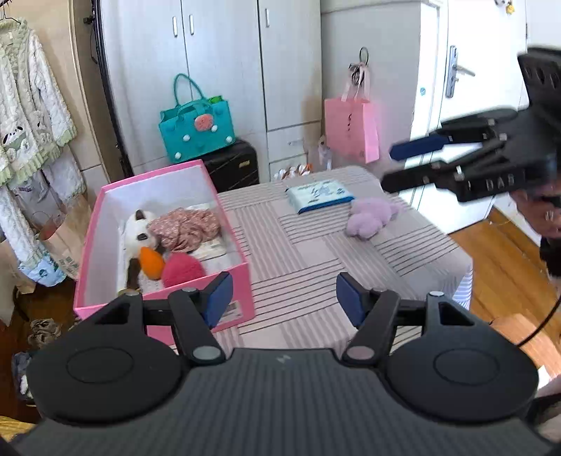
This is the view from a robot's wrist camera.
I need to know if point <498, 273> is closer than 800 millimetres to the camera. Reply YES or NO. Answer: NO
Which one's nearer, point <209, 185> or point <492, 124>? Answer: point <492, 124>
What distance separates point <291, 312> from the camera? [millimetres] A rough figure will do. Say it as you would aloud. Answer: three hundred thirty-four millimetres
Give me the depth of point <454, 259>. [millimetres] A rough figure will do. Say it as you would aloud. Answer: three hundred ninety millimetres
What depth does the camera see point <183, 347> at? [millimetres] A rough figure will do. Say it as you would aloud. Answer: sixty-four millimetres
Depth of point <87, 100> from the viewer? [millimetres] A rough figure will do. Say it as you would aloud. Answer: eight hundred ninety-two millimetres
Please determine how far apart point <498, 273> and point <87, 100> are. [millimetres] A rough figure will do. Say it as you would aloud. Answer: two thousand three hundred thirty-one millimetres
